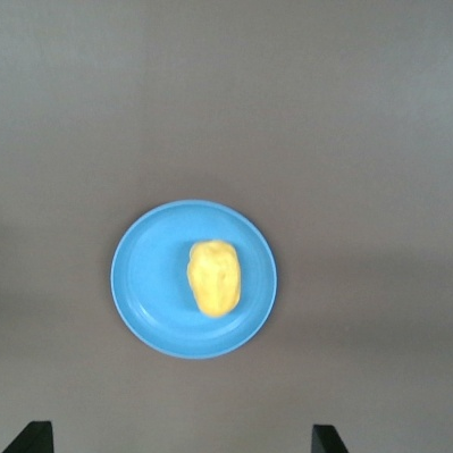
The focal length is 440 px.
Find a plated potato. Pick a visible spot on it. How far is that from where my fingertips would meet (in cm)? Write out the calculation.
Where the fingertips would meet: pixel (186, 434), depth ≈ 16.4 cm
Plated potato: pixel (215, 278), depth ≈ 49.1 cm
Ahead = object depth - fingertip depth = 49.1 - 16.4 = 32.7 cm
Right of the fingertips ≈ 1.1 cm
Down from the fingertips ≈ -5.5 cm
Total distance = sqrt(ahead^2 + right^2 + down^2) = sqrt(32.7^2 + 1.1^2 + (-5.5)^2) = 33.2 cm
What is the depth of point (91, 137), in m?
0.507
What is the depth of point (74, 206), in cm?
52.9
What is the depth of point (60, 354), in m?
0.585
